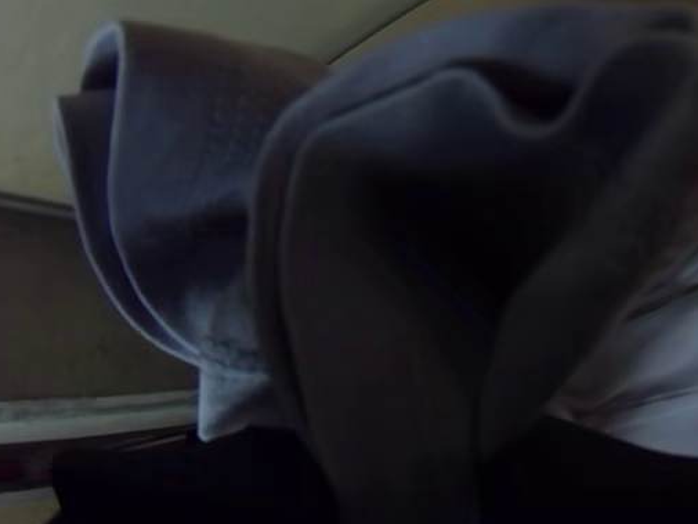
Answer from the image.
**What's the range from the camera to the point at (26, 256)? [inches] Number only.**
17.8

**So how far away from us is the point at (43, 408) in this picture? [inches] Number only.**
16.6

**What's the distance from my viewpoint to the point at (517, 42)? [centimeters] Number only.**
8.1

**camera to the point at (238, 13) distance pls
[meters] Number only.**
0.317

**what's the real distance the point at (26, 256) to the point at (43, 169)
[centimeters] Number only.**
11.3

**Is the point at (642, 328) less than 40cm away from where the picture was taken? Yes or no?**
Yes.

